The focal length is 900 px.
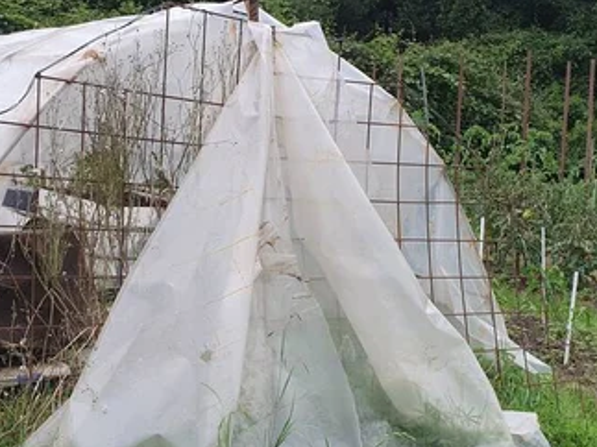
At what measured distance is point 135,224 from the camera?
3638mm

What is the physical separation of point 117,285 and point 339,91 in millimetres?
1629

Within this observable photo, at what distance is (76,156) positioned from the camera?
359cm

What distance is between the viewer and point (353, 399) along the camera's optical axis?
3.23 metres

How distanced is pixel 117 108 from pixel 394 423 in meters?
1.66

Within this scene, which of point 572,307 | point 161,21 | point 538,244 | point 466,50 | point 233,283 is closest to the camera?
point 233,283

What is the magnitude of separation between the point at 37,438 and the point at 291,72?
5.14 feet

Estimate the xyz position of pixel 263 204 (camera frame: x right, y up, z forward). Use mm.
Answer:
(-122, 67, 3103)

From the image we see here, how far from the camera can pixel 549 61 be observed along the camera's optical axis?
2070cm

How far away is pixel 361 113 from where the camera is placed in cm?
478

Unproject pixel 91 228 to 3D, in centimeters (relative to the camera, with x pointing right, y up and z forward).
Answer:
(-82, -2, 351)

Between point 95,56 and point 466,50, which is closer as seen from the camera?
point 95,56

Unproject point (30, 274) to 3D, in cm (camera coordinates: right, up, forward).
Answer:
(-113, -21, 370)

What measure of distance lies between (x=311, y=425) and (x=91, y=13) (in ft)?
41.6

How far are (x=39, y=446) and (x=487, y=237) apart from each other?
5504 mm

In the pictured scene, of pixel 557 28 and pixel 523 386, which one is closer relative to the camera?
pixel 523 386

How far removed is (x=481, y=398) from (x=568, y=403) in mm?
1264

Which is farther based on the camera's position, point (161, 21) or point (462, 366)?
point (161, 21)

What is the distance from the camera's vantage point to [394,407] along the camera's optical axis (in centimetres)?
326

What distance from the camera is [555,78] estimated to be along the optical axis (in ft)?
69.4

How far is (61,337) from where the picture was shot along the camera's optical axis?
11.7 feet

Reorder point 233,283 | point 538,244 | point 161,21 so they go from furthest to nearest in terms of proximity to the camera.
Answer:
point 538,244 → point 161,21 → point 233,283

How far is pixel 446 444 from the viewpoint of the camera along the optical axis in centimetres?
323
